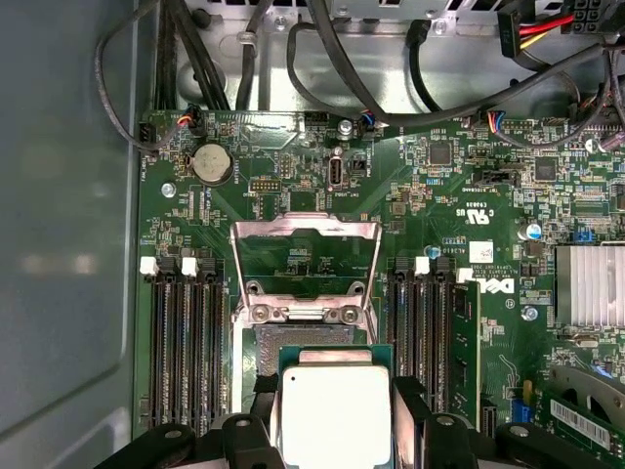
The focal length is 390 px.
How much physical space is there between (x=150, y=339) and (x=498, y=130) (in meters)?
0.207

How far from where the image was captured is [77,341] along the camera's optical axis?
158mm

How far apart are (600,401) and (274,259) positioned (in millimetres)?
155

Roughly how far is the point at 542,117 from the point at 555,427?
0.167 metres

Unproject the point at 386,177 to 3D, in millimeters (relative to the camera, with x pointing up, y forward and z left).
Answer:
(34, 209, -40)

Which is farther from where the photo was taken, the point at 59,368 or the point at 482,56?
the point at 482,56

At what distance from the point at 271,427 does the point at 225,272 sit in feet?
0.337

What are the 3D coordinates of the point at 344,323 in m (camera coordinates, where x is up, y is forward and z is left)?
(-0.044, 0.201, -0.016)

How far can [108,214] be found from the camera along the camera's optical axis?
7.17 inches

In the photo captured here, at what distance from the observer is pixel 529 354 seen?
205 millimetres

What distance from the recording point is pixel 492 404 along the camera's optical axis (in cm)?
19.9

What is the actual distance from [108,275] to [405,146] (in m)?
0.165

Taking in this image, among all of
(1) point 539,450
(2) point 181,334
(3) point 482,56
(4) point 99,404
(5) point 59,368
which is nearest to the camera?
(1) point 539,450

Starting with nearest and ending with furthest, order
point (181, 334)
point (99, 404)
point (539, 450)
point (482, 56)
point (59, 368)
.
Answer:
point (539, 450) < point (59, 368) < point (99, 404) < point (181, 334) < point (482, 56)

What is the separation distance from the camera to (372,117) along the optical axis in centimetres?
19.3

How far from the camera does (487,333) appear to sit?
0.206m

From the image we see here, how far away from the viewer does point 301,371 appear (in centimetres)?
14.8

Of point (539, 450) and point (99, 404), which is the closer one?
point (539, 450)

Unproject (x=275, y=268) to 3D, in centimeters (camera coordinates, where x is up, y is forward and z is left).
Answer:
(-1.5, 20.6, 2.0)

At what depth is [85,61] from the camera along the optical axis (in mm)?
160

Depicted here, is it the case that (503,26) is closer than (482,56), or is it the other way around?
(503,26)

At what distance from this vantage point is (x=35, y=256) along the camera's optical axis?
0.132 metres
